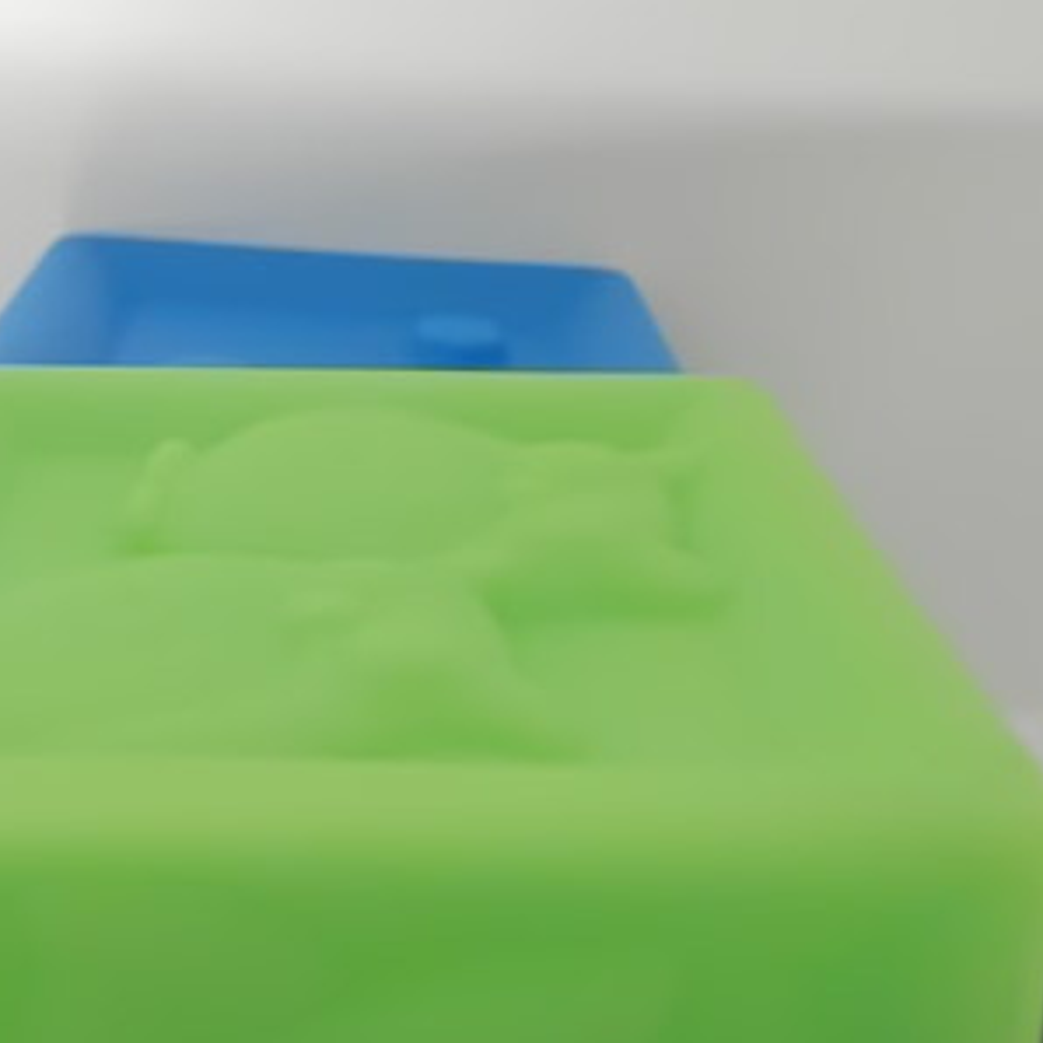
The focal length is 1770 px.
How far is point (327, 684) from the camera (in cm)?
7.4
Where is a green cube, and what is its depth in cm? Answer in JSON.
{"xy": [334, 890], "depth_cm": 6.6}
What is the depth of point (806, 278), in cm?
16.3
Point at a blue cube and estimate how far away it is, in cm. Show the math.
Pixel: (106, 295)
Endpoints: (12, 300), (646, 306)
Apparent span = sqrt((646 - 12)**2 + (306 - 300)**2) = 634 px
True span ~ 5.4 cm
Distance = focal length * true span / apparent span = 1770 * 5.4 / 634 = 15.1 cm
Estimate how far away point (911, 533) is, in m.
0.170
